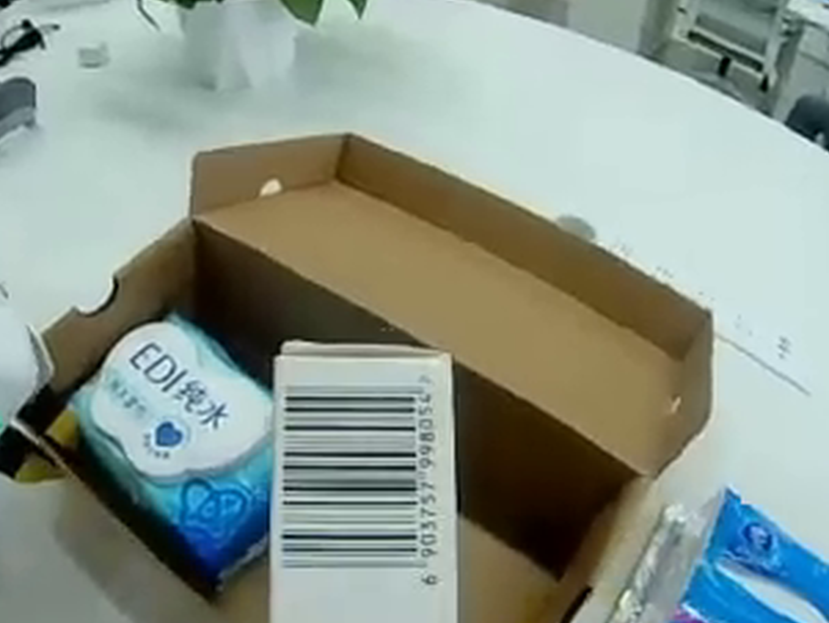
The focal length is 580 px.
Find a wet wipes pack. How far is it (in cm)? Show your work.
Pixel: (169, 414)
Edges: (137, 504), (251, 381)
Size in the image = √((251 - 137)² + (504 - 381)²) = 168 px
Real size ≈ 8.4 cm
Depth = focal length · real size / size in the image = 580 · 8.4 / 168 = 29.0 cm
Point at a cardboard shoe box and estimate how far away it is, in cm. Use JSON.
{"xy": [329, 241], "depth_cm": 33.6}
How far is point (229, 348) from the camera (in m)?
0.38
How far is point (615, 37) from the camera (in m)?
2.38
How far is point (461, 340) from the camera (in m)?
0.28
